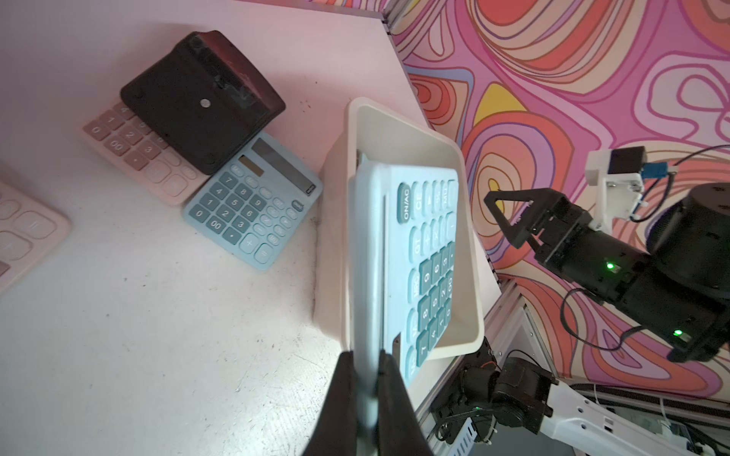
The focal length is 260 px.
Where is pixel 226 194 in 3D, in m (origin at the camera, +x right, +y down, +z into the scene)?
(-0.175, -0.035, 0.321)

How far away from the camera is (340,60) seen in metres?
0.51

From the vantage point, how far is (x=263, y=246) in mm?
333

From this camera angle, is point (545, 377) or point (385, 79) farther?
point (385, 79)

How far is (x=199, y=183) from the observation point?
0.31 m

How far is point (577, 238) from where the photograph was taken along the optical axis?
0.27 meters

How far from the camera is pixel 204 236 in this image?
31.5 centimetres

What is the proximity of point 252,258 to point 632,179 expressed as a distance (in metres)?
0.44

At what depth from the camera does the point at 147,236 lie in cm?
28.5

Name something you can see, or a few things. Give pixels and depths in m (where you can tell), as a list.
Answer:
- box (392,141): 0.395 m
- calculator (398,253)

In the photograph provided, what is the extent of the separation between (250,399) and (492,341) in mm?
503

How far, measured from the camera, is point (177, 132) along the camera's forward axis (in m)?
0.29

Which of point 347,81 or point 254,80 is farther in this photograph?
point 347,81

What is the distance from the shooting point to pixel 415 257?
113 mm

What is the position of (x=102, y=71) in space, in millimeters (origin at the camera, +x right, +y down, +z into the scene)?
(-307, -167, 297)

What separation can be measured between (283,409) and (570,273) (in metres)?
0.37

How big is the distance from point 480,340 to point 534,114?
44.7cm
